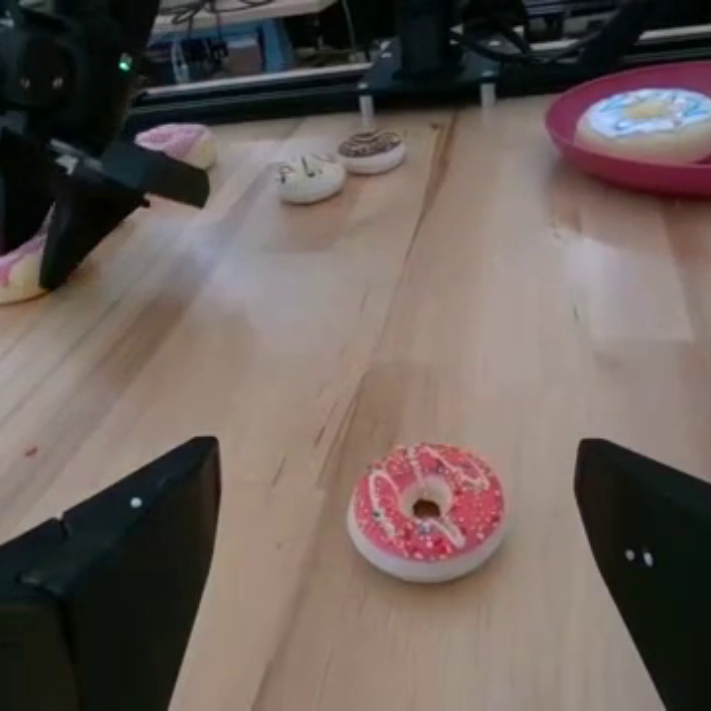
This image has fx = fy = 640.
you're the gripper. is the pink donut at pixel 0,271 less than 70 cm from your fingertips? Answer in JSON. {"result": true}
